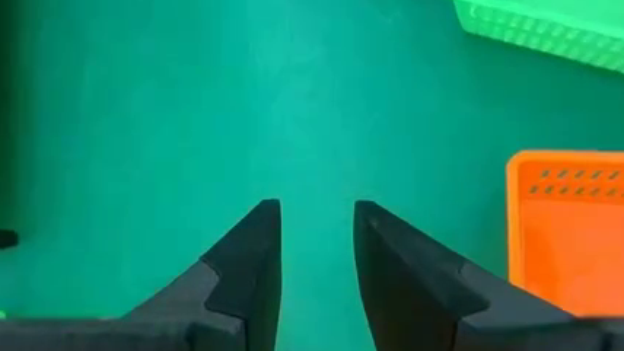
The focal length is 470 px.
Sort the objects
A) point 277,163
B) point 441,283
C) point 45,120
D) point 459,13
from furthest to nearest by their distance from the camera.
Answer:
point 45,120 → point 277,163 → point 459,13 → point 441,283

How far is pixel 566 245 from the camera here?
0.260 m

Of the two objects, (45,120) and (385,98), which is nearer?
(385,98)

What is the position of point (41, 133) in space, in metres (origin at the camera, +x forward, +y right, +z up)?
(0.335, -0.202, 0.031)

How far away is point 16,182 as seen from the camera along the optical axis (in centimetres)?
33.0

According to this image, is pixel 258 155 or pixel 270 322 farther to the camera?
pixel 258 155

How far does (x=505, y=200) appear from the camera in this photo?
0.273 m

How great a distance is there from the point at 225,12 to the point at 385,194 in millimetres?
172

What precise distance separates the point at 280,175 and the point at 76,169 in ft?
0.493

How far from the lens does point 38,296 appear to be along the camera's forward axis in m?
0.309

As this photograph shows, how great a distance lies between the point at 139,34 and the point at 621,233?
329 mm

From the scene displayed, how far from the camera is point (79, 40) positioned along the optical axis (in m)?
0.347

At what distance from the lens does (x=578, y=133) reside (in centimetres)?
27.3

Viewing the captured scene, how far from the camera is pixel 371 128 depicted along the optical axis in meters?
0.294

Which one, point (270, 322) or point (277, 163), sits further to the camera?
point (277, 163)

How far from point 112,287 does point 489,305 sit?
0.944 ft

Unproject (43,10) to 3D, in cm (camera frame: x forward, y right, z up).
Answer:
(35.9, -21.9, 13.4)

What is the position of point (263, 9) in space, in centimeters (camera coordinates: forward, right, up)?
(32.4, -3.5, 11.7)

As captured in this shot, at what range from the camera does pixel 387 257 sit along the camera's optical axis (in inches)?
3.32

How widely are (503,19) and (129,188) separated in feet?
0.826

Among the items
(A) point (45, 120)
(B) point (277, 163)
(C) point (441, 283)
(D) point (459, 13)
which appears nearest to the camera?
(C) point (441, 283)

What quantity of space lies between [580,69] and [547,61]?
18 millimetres

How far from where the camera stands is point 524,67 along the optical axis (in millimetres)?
285
